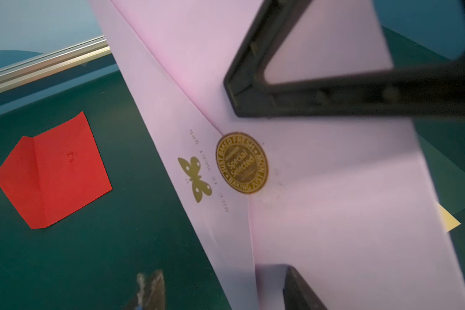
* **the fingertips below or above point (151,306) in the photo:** above
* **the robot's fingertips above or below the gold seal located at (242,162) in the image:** below
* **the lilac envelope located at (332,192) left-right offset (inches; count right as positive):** +1.5
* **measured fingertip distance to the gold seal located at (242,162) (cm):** 4.8
